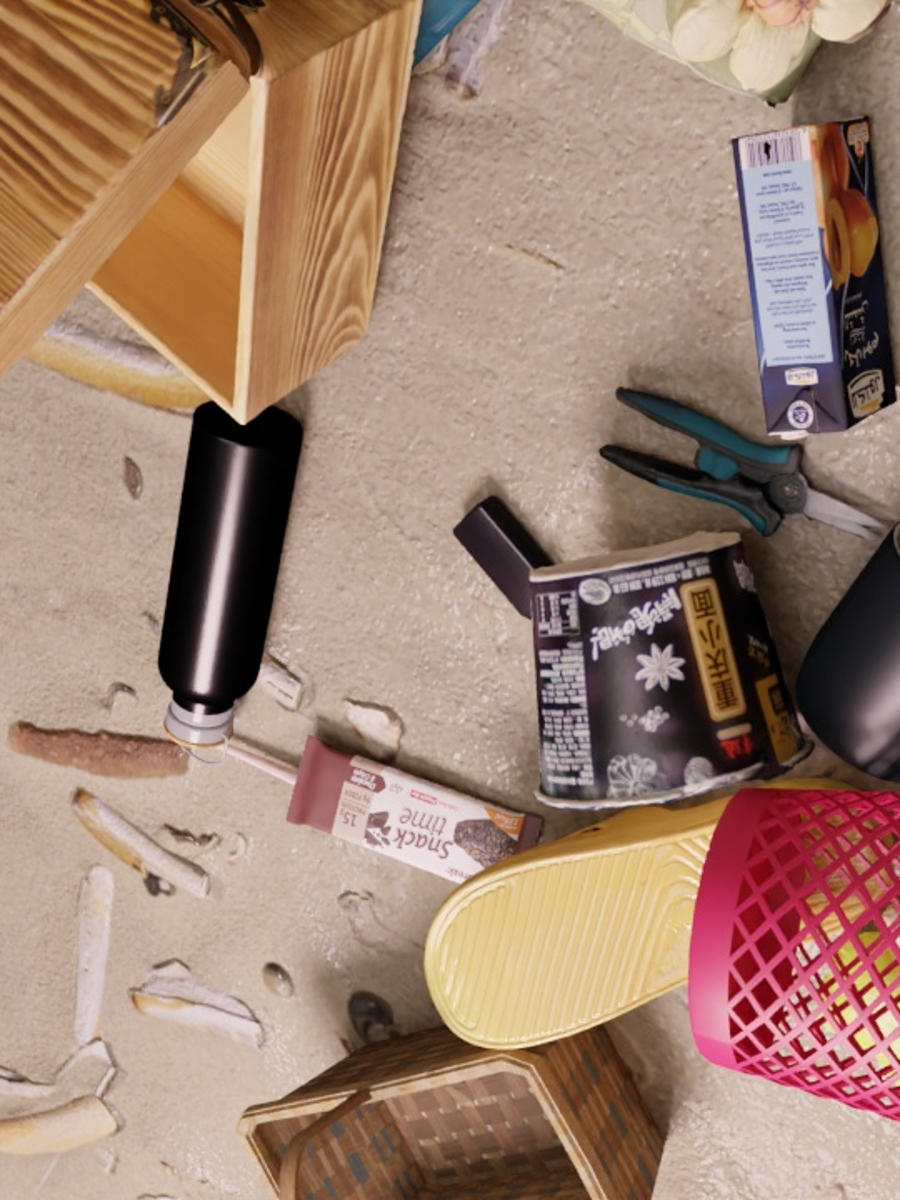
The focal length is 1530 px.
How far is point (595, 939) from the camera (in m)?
0.778
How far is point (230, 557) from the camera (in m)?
0.869
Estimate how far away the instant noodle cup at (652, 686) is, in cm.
73.8
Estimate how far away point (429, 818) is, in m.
0.897
